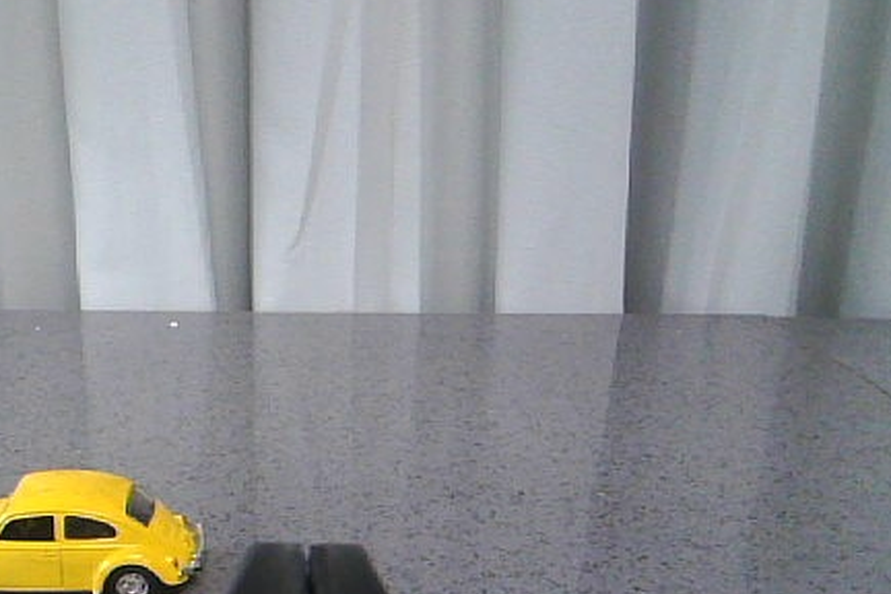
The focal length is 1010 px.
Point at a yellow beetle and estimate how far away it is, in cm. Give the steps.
Position in the image: (75, 531)
Edges: (48, 471), (49, 590)
Apparent size = √((49 - 48)² + (590 - 471)²) = 119 px
Actual size ≈ 4.5 cm
Depth = focal length · actual size / apparent size = 1010 · 4.5 / 119 = 38.2 cm
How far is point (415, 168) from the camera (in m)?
0.722
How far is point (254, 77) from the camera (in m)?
0.711
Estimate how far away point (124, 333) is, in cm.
71.0
